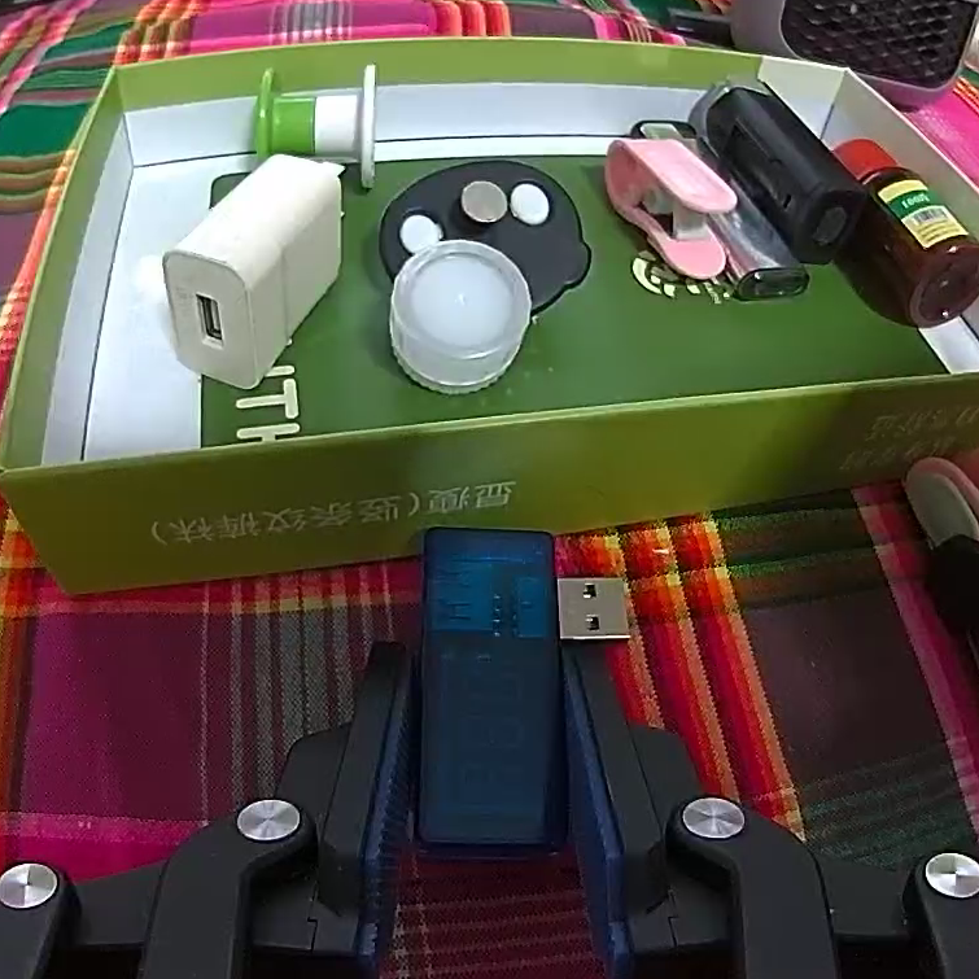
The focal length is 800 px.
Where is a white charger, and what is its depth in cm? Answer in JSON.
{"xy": [261, 254], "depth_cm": 13.8}
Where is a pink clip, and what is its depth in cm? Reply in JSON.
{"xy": [664, 189], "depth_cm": 18.4}
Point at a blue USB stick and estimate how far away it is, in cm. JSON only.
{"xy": [492, 746], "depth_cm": 11.0}
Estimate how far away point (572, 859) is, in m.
0.111
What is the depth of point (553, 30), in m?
0.290
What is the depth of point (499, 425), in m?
0.115
